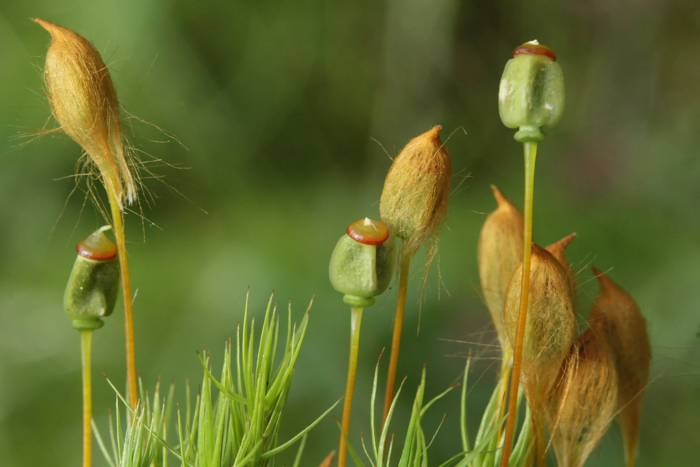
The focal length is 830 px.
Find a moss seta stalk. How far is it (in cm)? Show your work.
Location: (124, 294)
Endpoints: (109, 183), (134, 408)
Span in pixels = √((134 − 109)² + (408 − 183)²) = 226 px
True span ≈ 1.1 cm
Distance = focal length × true span ÷ span in pixels = 830 × 1.1 ÷ 226 = 4.0 cm
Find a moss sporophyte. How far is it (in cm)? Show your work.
Location: (97, 139)
Endpoints: (69, 29), (134, 404)
Span in pixels = √((134 − 69)² + (404 − 29)²) = 381 px
True span ≈ 1.9 cm
Distance = focal length × true span ÷ span in pixels = 830 × 1.9 ÷ 381 = 4.1 cm
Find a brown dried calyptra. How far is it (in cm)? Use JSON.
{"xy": [542, 327], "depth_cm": 3.9}
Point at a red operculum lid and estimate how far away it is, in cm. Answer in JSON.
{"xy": [368, 232], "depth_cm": 3.9}
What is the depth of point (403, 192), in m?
0.041
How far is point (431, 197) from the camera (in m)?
0.041
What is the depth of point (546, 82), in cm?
3.7
